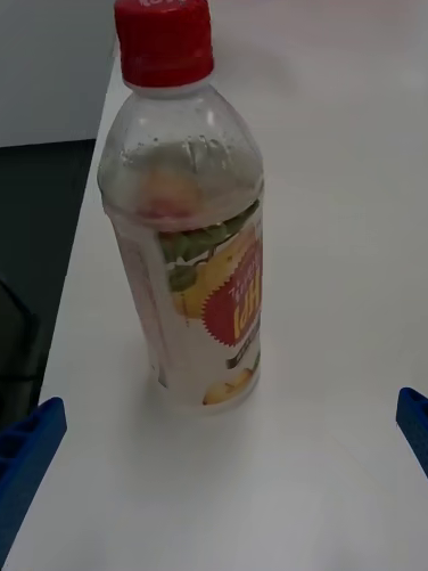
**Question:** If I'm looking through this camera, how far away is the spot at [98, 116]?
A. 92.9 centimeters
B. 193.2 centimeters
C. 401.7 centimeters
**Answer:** B

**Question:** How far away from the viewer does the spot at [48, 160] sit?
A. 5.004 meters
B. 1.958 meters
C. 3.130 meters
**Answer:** B

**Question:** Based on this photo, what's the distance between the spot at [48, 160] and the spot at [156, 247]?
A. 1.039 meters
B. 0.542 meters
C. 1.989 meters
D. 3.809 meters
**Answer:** C

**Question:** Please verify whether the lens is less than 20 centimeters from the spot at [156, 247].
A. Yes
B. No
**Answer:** A

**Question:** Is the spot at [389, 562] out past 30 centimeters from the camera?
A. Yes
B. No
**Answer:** B

